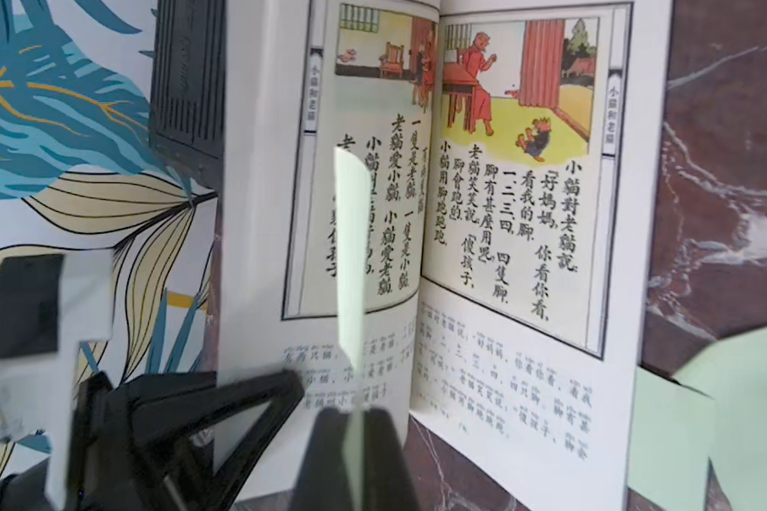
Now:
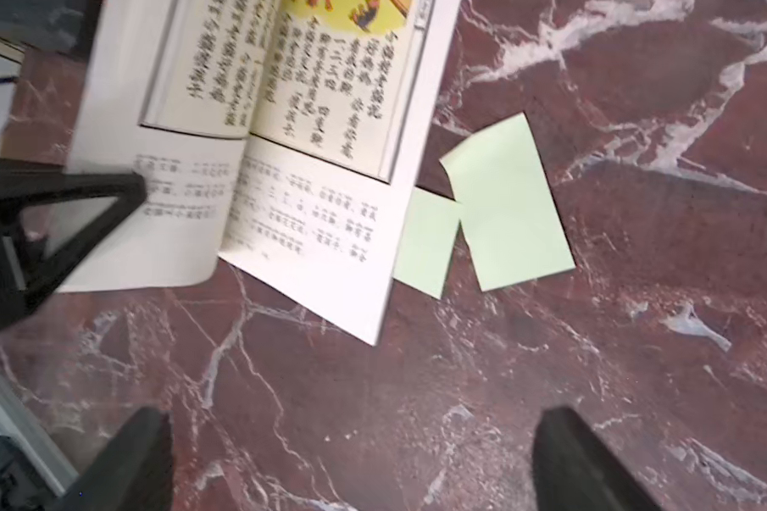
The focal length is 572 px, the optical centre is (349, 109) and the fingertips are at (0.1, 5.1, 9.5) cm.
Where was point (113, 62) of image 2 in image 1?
[242, 266]
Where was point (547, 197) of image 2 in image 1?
out of view
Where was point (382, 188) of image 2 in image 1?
[593, 364]
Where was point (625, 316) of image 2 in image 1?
out of view
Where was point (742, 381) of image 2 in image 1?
out of view
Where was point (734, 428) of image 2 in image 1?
out of view
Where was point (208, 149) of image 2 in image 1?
[365, 326]
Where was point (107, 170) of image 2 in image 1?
[258, 373]
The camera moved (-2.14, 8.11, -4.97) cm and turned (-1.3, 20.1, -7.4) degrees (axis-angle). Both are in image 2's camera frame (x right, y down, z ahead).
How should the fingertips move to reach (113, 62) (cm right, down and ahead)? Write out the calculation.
Match in image 1: (242, 266)
Lens distortion: small
Corrected for the turn = (242, 266) rotated by (1.3, -20.1, 7.4) degrees = (-11, 243)
Disparity in y = 243 − 62 = 181 px
Pixels from centre = 243 − 109 = 134 px
Depth = (focal length × move down − pixels from centre × move ahead) / disparity = (572 × 8.11 − 134 × (-4.97)) / 181 = (4638.92 − (-665.98)) / 181 = 5304.9 / 181 = 29.3 cm
Right of the camera ≈ -12.1 cm
Down from the camera ≈ -2.2 cm
From the fingertips = (right, down, depth) − fingertips = (-12.1, -2.2, 29.3) − (0.1, 5.1, 9.5) = (-12.2, -7.3, 19.8) cm
Is that point where the fingertips would close? no
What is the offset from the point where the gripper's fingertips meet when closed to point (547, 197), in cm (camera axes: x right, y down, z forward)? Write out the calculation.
Match in image 1: out of view, so can't triangulate
Depth ≈ 29.1 cm
Right of the camera ≈ 10.1 cm
Down from the camera ≈ 4.2 cm
From the fingertips = (right, down, depth) − fingertips = (10.1, 4.2, 29.1) − (0.1, 5.1, 9.5) = (10.0, -0.9, 19.6) cm
Is that point where the fingertips would close? no
